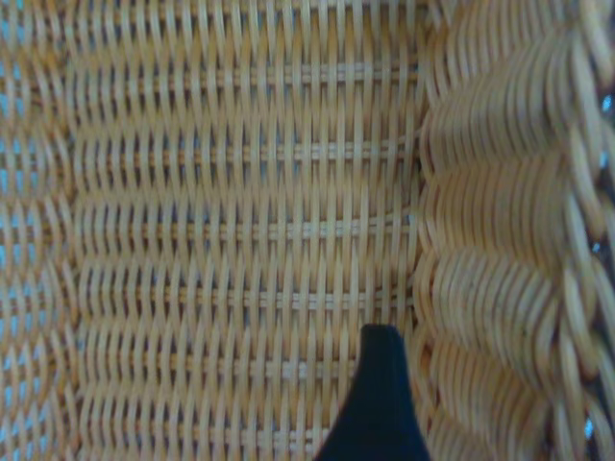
**depth from camera for the surface at x=2, y=91
Answer in cm. Leave out the unit.**
20.8

**depth from camera for the surface at x=63, y=373
Answer in cm. Leave out the unit.**
22.8

**depth from camera for the surface at x=255, y=354
Answer in cm. Leave out the unit.**
20.7

